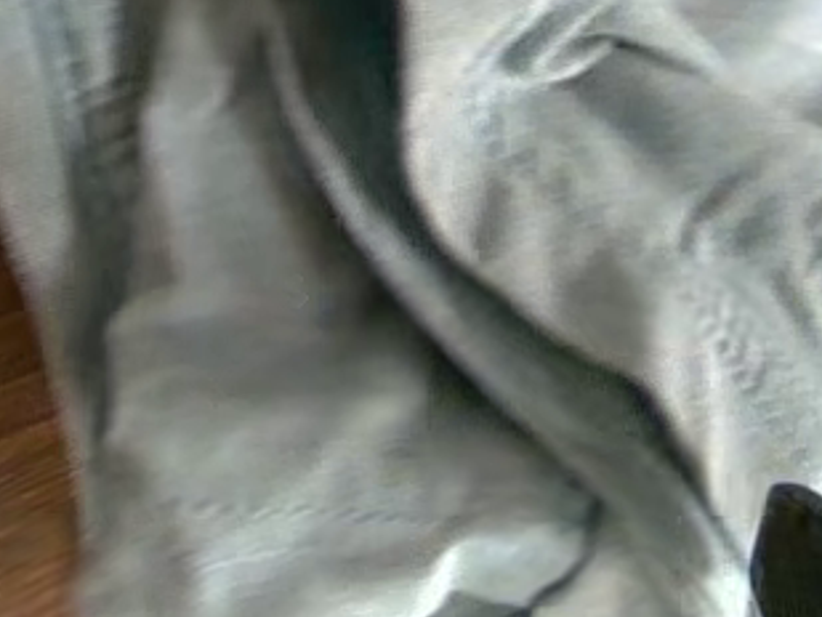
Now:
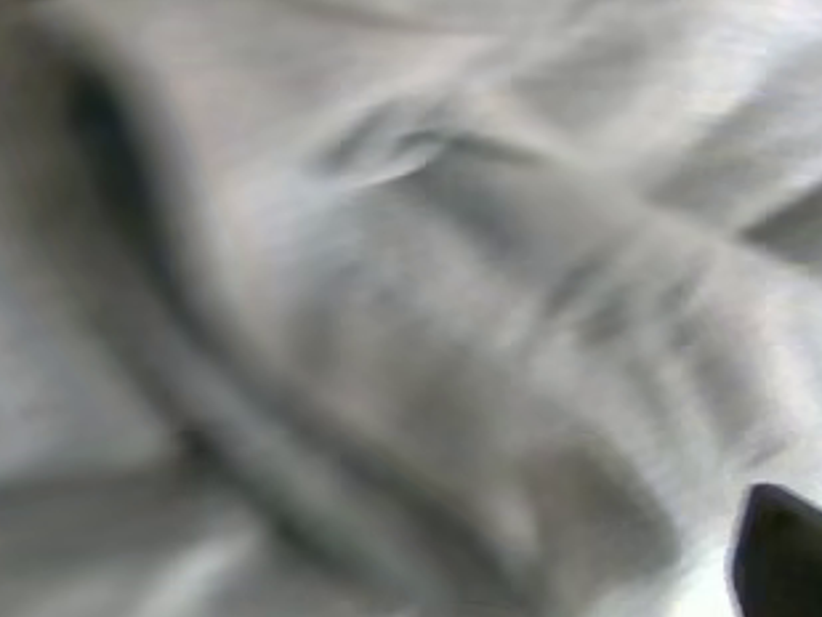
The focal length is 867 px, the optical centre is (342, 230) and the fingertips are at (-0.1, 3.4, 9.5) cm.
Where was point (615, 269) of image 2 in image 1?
[767, 179]
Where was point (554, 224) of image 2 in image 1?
[713, 131]
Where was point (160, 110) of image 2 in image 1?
out of view
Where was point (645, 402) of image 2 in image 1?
[787, 307]
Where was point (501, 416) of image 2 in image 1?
[651, 307]
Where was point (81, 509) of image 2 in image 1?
[274, 352]
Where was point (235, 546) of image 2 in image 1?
[408, 403]
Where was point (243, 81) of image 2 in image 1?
out of view
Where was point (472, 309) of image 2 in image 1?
[628, 206]
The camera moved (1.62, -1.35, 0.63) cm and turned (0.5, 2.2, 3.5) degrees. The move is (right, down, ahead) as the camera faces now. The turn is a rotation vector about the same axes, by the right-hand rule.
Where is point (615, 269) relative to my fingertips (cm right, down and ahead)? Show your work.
Same point in image 1: (767, 179)
Lens distortion: small
With the camera's turn undone = (767, 179) rotated by (-0.5, -2.2, -3.5) degrees = (723, 163)
Disparity in x = 723 − 615 = 108 px
Pixels from centre = 723 − 342 = 381 px
Depth = (focal length × move right − pixels from centre × move ahead) ÷ disparity = (867 × 1.62 − 381 × 0.63) ÷ 108 = (1404.54 − 240.03) ÷ 108 = 1164.51 ÷ 108 = 10.8 cm
Right of the camera = (x − centre x) × depth ÷ focal length = (615 − 342) × 10.8 ÷ 867 = 3.4 cm
Down from the camera = (y − centre y) × depth ÷ focal length = (269 − 230) × 10.8 ÷ 867 = 0.5 cm
Offset = (right, down, depth) − fingertips = (3.4, 0.5, 10.8) − (-0.1, 3.4, 9.5) = (3.5, -2.9, 1.3) cm
Between the fingers? no
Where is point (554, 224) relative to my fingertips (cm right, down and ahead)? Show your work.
Same point in image 1: (713, 131)
Lens distortion: small
With the camera's turn undone = (713, 131) rotated by (-0.5, -2.2, -3.5) degrees = (668, 119)
Disparity in x = 668 − 554 = 114 px
Pixels from centre = 668 − 342 = 326 px
Depth = (focal length × move right − pixels from centre × move ahead) ÷ disparity = (867 × 1.62 − 326 × 0.63) ÷ 114 = (1404.54 − 205.38) ÷ 114 = 1199.16 ÷ 114 = 10.5 cm
Right of the camera = (x − centre x) × depth ÷ focal length = (554 − 342) × 10.5 ÷ 867 = 2.6 cm
Down from the camera = (y − centre y) × depth ÷ focal length = (224 − 230) × 10.5 ÷ 867 = -0.1 cm
Offset = (right, down, depth) − fingertips = (2.6, -0.1, 10.5) − (-0.1, 3.4, 9.5) = (2.7, -3.5, 1.0) cm
Between the fingers? no
